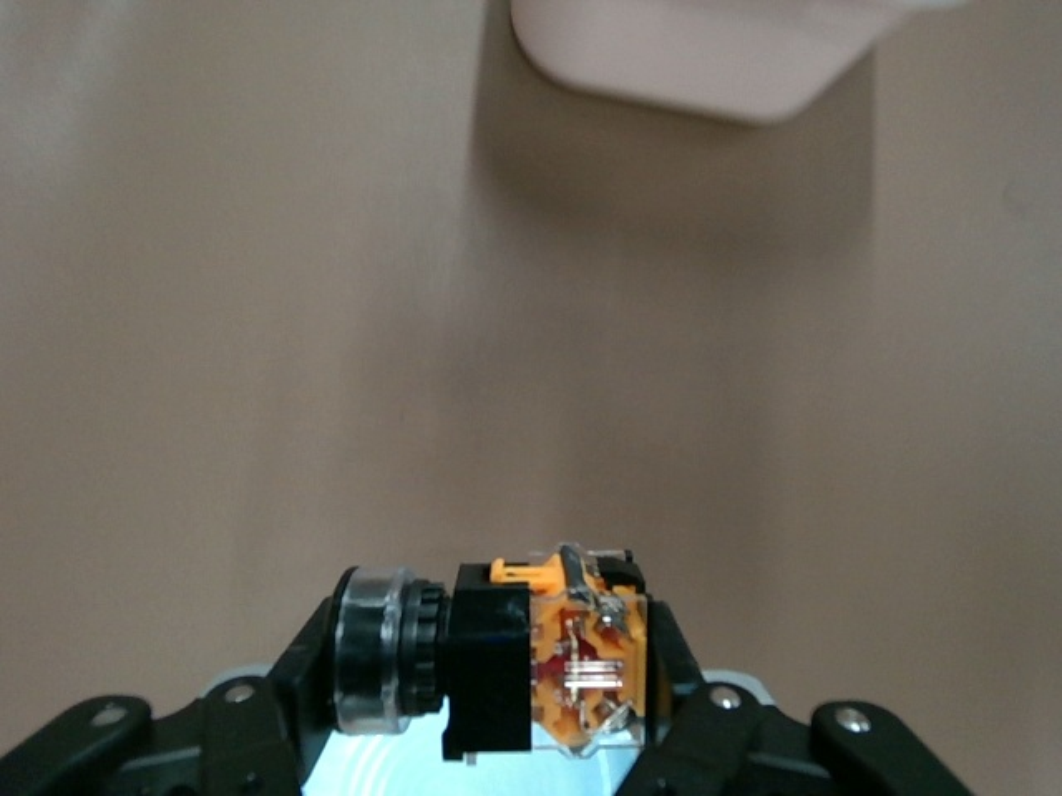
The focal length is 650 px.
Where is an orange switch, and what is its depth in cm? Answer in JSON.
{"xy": [588, 660], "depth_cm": 13.0}
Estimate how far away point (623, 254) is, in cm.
37.5
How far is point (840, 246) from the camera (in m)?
0.398
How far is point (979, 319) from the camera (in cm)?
40.6
